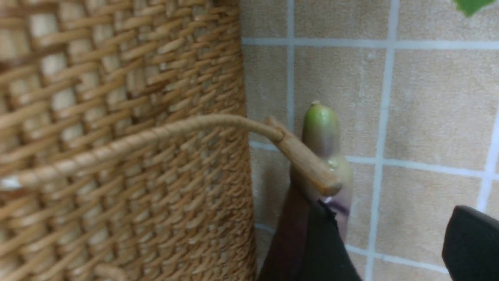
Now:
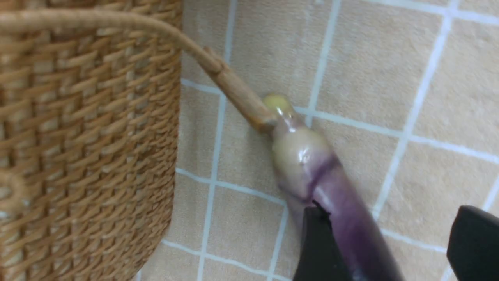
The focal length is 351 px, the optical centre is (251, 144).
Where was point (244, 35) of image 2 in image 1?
[303, 96]
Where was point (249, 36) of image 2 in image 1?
[308, 96]
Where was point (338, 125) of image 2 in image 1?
[411, 170]
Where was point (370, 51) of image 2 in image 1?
[433, 95]
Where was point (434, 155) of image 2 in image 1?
out of view
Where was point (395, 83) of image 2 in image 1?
[467, 123]
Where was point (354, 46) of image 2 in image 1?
[415, 92]
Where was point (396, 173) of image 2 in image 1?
hidden
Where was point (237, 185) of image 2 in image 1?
hidden
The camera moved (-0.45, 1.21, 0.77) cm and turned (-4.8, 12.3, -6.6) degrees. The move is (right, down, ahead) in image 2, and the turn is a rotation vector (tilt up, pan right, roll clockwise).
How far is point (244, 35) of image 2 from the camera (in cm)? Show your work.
In image 1: (303, 96)
Lens distortion: small
With the camera's turn undone = (303, 96) rotated by (4.8, -12.3, 6.6) degrees = (234, 68)
Parallax in y = 68 - 35 = 33 px
Pixels from centre = 68 - 144 = -76 px
Depth = (focal length · move down - pixels from centre · move ahead) / parallax = (351 · 1.21 - (-76) · 0.77) / 33 = (424.71 - (-58.52)) / 33 = 483.23 / 33 = 14.6 cm
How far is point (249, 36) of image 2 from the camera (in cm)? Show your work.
In image 1: (308, 96)
Lens distortion: small
With the camera's turn undone = (308, 96) rotated by (4.8, -12.3, 6.6) degrees = (239, 69)
Parallax in y = 69 - 36 = 33 px
Pixels from centre = 69 - 144 = -75 px
Depth = (focal length · move down - pixels from centre · move ahead) / parallax = (351 · 1.21 - (-75) · 0.77) / 33 = (424.71 - (-57.75)) / 33 = 482.46 / 33 = 14.6 cm
